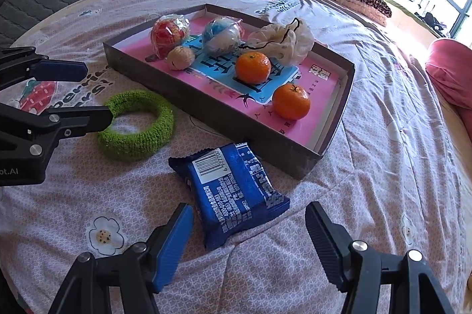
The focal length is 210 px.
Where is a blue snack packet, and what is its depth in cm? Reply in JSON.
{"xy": [229, 184], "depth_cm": 13.1}
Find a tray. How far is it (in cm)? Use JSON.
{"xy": [303, 136], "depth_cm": 19.3}
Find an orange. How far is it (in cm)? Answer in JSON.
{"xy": [253, 66], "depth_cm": 20.5}
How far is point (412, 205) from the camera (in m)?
0.172
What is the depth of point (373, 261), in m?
0.061
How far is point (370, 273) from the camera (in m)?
0.055
